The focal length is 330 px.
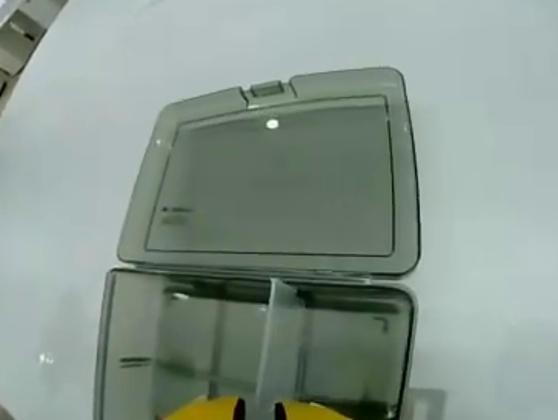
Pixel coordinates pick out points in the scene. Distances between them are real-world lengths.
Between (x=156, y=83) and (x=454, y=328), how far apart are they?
308 mm

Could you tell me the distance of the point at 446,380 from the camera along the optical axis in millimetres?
128

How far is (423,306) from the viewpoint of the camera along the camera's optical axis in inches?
5.72

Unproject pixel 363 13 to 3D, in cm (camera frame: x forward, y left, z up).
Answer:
(22.4, -6.9, 16.1)

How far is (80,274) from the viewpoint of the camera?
23.9 cm

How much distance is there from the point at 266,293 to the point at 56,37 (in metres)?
0.765

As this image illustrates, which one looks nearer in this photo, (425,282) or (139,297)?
(425,282)

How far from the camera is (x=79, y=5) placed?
0.573 m

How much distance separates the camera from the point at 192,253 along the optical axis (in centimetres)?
16.7

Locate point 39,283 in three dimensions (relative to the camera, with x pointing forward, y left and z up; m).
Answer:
(0.262, 0.245, -0.067)

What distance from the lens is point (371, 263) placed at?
0.130 metres

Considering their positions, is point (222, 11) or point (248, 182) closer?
point (248, 182)

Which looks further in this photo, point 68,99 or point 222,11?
point 68,99

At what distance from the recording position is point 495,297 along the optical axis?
0.133 metres

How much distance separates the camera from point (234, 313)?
0.583 ft

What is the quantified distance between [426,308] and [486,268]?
3.8 centimetres

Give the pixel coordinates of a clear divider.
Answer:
(269,325)

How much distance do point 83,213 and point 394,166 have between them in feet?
0.853
